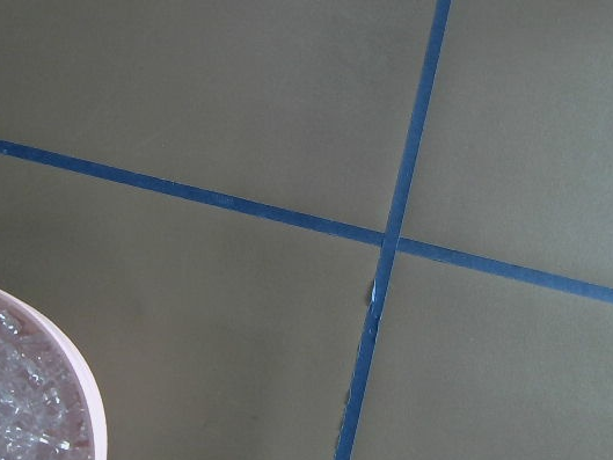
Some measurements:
Query: What's the camera's distance to the surface at 362,453?
Result: 36.1 centimetres
Query: Tell me the distance between the camera and the surface at 592,19.
Result: 41.6 centimetres
Query: From this vantage point, how far off is the surface at 356,381?
Result: 36.8 centimetres
Query: Work out how far the surface at 473,410 is from the camera's viewpoint.
Result: 36.8 centimetres
Query: quick q: the surface at 584,274 under 52 centimetres from the cam? (Y/N)
Result: Y
Query: How far is the surface at 511,297 from where the picture was taken?
Result: 38.1 centimetres
Query: how far away is the surface at 320,402 from the camera in this shot
Result: 36.5 centimetres
Query: How far is it from the surface at 320,402 over to the surface at 473,410?
Result: 10.3 centimetres
